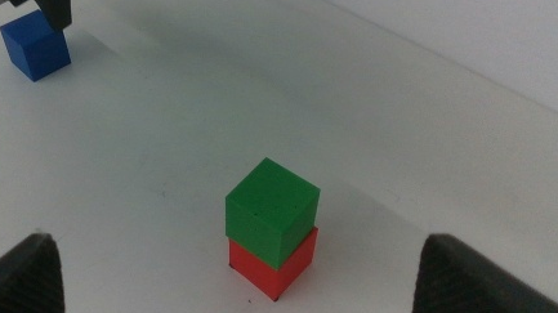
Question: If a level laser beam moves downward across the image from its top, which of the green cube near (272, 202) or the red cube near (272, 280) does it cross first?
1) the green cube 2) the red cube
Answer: 1

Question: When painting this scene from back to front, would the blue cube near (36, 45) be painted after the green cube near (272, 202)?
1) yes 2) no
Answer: 2

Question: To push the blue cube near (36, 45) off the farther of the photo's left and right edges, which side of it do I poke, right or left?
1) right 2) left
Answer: 2

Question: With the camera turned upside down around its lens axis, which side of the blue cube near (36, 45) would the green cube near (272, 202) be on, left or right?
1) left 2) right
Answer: 1

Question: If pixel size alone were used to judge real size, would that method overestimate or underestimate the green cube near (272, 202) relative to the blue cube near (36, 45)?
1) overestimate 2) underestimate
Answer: 1

